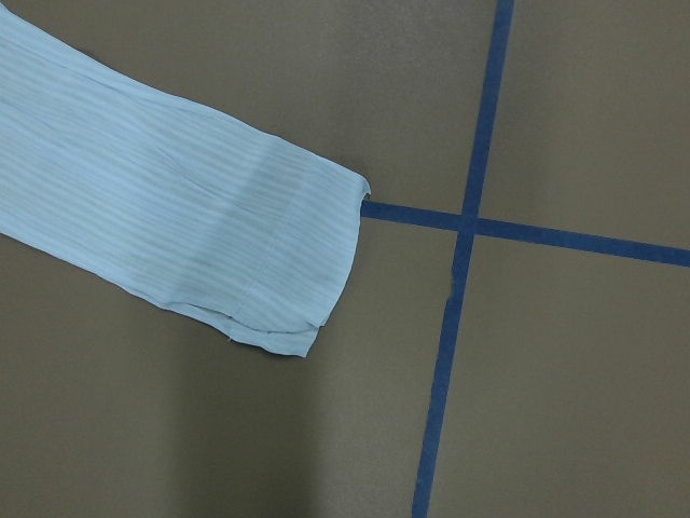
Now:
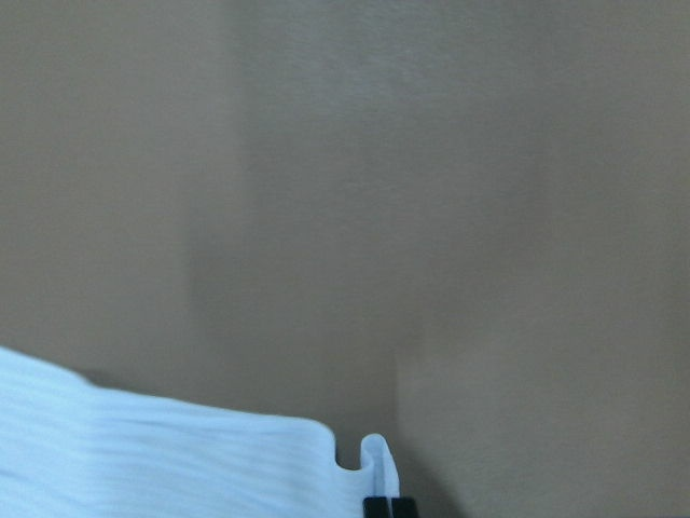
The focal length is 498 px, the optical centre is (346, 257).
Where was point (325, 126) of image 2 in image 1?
out of view
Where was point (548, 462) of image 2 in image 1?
[354, 166]
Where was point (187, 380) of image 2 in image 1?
[143, 71]
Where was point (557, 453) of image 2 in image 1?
[360, 161]
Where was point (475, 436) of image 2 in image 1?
[314, 141]
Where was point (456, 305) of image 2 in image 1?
[319, 57]
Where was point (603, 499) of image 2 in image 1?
[382, 195]
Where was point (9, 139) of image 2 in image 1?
out of view
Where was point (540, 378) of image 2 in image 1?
[360, 112]
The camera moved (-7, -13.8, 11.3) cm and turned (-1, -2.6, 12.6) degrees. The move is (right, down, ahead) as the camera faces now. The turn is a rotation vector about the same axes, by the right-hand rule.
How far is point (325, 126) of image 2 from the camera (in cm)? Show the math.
Match in image 1: out of view, so can't triangulate
Depth by eye ≈ 18.3 cm
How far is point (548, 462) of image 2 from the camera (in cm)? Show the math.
Match in image 1: (354, 166)
Lens distortion: small
With the camera's turn undone = (354, 166) rotated by (1, 2.6, -12.6) degrees = (355, 155)
Disparity in y = 155 − 462 = -307 px
Pixels from centre = 155 − 257 = -102 px
Depth = (focal length × move down − pixels from centre × move ahead) ÷ disparity = (498 × (-13.8) − (-102) × 11.3) ÷ (-307) = (-6872.4 − (-1152.6)) ÷ (-307) = -5719.8 ÷ (-307) = 18.6 cm
